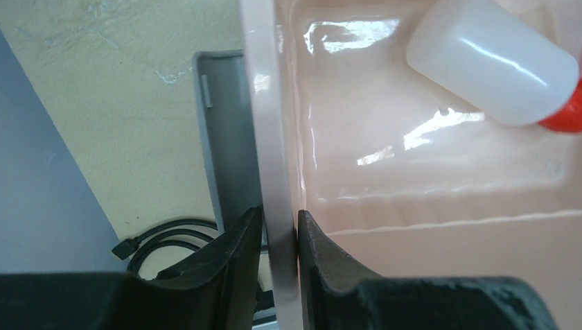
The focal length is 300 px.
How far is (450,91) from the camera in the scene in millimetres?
248

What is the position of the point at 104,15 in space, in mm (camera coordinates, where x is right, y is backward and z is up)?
(-144, -230, 115)

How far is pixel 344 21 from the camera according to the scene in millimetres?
231

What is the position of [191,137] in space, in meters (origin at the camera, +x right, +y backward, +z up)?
(-0.087, -0.262, 0.024)

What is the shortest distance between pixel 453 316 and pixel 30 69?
324 millimetres

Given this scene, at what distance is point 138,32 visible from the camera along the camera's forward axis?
0.235 meters

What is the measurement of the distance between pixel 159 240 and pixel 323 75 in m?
0.219

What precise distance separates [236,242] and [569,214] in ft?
1.018

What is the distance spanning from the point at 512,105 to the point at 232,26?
21.4cm

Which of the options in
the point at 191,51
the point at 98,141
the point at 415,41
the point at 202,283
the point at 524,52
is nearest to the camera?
the point at 202,283

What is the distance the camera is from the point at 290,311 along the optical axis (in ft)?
0.426

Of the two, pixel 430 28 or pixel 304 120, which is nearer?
pixel 430 28

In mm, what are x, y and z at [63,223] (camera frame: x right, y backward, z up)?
(-216, -283, -56)

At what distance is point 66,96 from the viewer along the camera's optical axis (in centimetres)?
24.9

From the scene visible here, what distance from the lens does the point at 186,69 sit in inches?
9.60

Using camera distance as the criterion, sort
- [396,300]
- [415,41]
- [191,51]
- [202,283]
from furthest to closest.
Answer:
1. [191,51]
2. [415,41]
3. [202,283]
4. [396,300]

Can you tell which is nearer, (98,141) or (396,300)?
(396,300)

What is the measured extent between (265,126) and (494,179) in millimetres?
257

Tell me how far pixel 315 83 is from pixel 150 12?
14.0 cm

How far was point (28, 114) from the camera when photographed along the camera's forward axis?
25.3cm

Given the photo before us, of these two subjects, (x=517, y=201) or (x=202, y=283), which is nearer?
(x=202, y=283)

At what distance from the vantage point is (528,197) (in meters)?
0.269

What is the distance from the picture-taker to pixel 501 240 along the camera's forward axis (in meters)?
0.239
